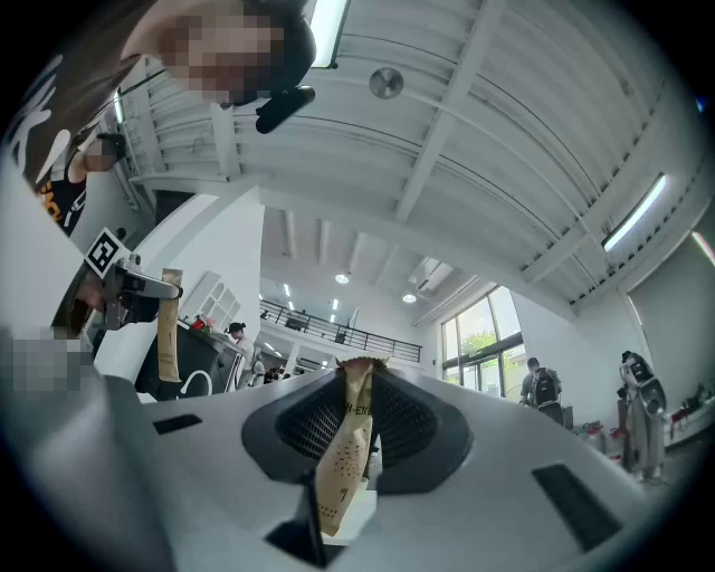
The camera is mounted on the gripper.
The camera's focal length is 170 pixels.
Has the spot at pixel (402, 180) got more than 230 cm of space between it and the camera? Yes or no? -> No.
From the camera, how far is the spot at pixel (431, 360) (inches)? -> About 237.1 in from the camera.
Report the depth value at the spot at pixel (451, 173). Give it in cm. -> That's 118.0 cm.
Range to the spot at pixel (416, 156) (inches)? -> 45.5 in from the camera.
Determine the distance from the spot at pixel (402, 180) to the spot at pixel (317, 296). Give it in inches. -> Just about 236.7 in.
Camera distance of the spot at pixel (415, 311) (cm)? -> About 780.3 cm.
